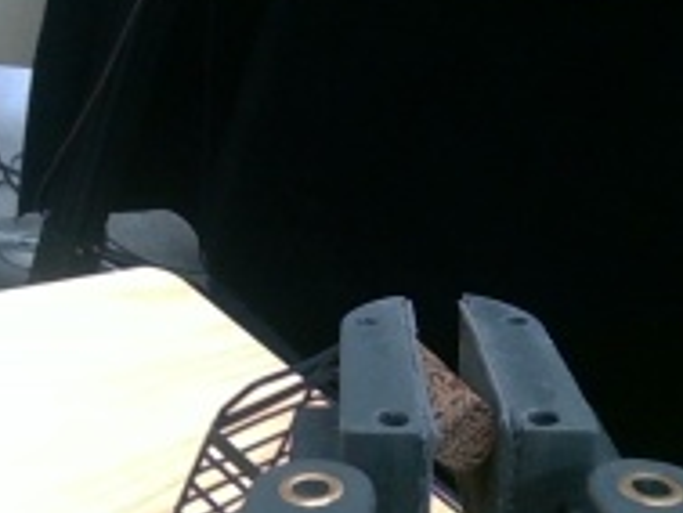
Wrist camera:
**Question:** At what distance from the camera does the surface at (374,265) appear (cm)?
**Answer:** 136.8 centimeters.

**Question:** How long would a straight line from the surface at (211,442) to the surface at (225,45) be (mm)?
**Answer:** 1316 millimeters.

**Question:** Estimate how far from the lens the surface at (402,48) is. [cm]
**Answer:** 130.3 centimeters.

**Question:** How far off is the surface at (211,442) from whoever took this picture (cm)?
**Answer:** 27.7 centimeters.

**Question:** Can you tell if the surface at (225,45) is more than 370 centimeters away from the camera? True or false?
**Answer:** False.

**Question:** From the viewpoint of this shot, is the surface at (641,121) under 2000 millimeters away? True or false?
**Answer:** True.

